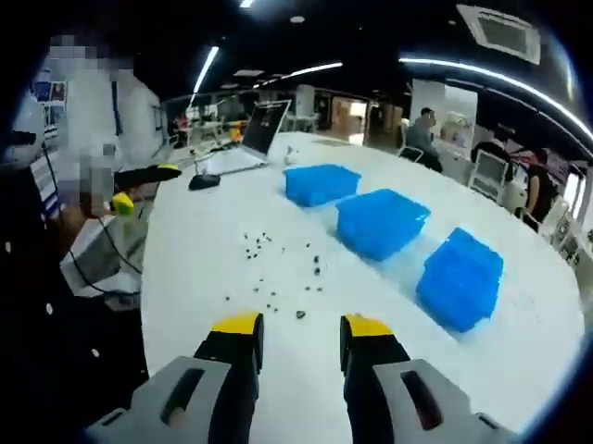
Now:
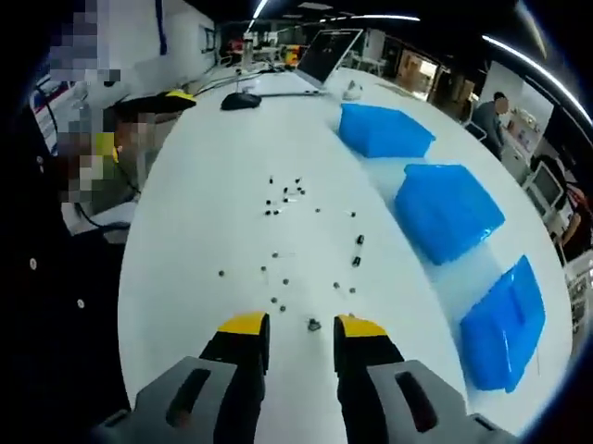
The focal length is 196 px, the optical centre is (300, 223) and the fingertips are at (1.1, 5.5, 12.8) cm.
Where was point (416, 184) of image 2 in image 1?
[348, 213]
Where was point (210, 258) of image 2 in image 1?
[214, 292]
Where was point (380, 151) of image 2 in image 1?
[319, 199]
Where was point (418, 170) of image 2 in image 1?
[347, 203]
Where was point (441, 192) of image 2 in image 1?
[371, 213]
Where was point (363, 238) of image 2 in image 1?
[318, 257]
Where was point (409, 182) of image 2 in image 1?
[342, 214]
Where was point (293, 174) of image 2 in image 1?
[259, 229]
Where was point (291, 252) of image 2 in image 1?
[271, 276]
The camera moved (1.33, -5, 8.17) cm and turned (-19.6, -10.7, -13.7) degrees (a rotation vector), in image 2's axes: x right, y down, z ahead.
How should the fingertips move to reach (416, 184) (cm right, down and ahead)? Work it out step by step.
Same point in image 1: (348, 213)
Lens distortion: too large to triangulate
Depth ≈ 19.1 cm
Right of the camera ≈ 13.1 cm
Down from the camera ≈ -4.5 cm
From the fingertips = (right, down, depth) − fingertips = (13.1, -4.5, 19.1) − (1.1, 5.5, 12.8) = (12.0, -10.0, 6.3) cm
Is that point where the fingertips would close? no
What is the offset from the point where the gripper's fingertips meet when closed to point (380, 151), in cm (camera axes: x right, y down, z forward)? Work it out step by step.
Same point in image 1: (319, 199)
Lens distortion: too large to triangulate
Depth ≈ 28.7 cm
Right of the camera ≈ 13.0 cm
Down from the camera ≈ -11.9 cm
From the fingertips = (right, down, depth) − fingertips = (13.0, -11.9, 28.7) − (1.1, 5.5, 12.8) = (11.9, -17.4, 15.9) cm
Is that point where the fingertips would close? no
